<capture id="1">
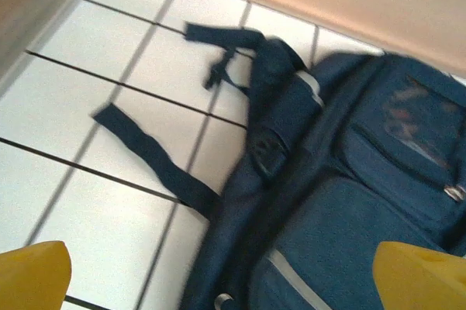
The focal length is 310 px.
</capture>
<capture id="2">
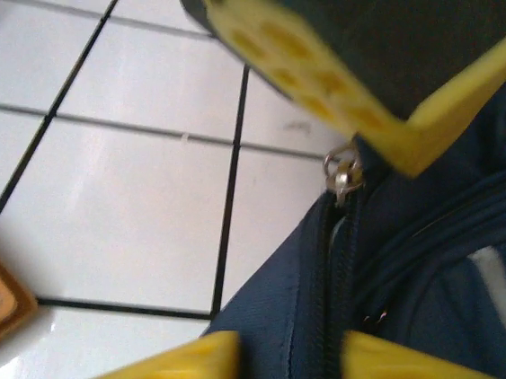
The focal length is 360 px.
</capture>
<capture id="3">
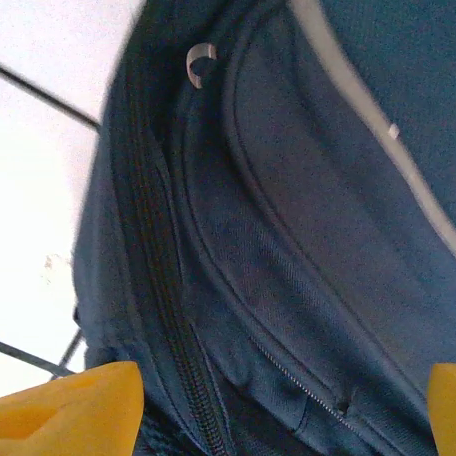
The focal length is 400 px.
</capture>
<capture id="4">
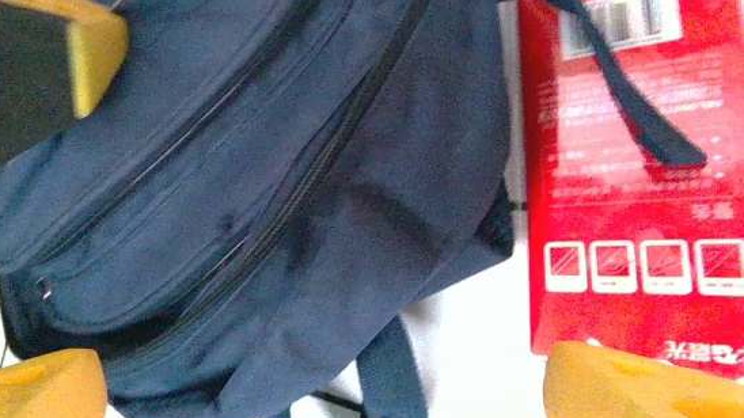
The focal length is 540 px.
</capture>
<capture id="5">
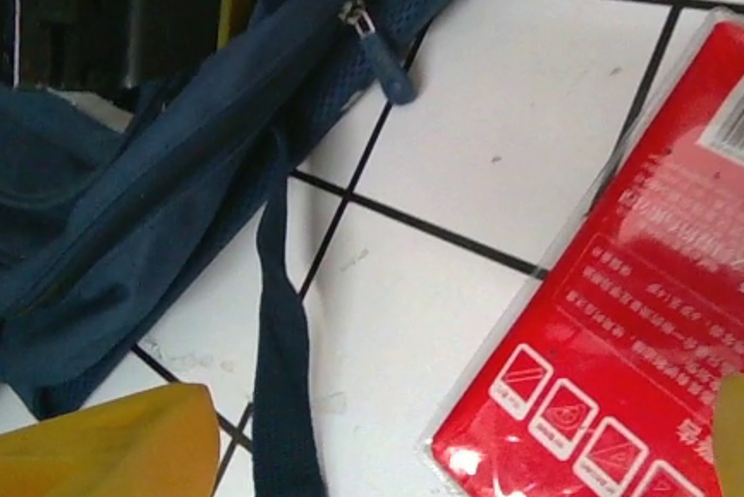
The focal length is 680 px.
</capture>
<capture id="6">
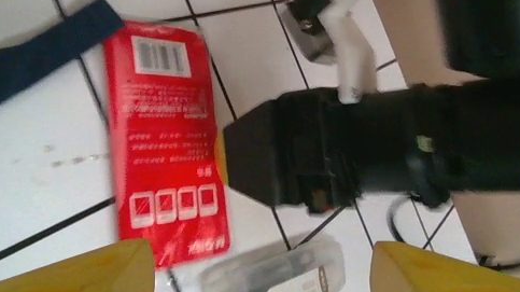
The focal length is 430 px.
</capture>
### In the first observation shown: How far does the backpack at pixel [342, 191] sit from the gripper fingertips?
roughly 0.19 meters

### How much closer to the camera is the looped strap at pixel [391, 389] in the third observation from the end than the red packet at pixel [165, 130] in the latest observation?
0.06 meters

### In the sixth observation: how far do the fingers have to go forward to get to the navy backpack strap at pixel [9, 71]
roughly 0.14 meters

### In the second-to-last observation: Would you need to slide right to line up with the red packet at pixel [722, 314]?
yes

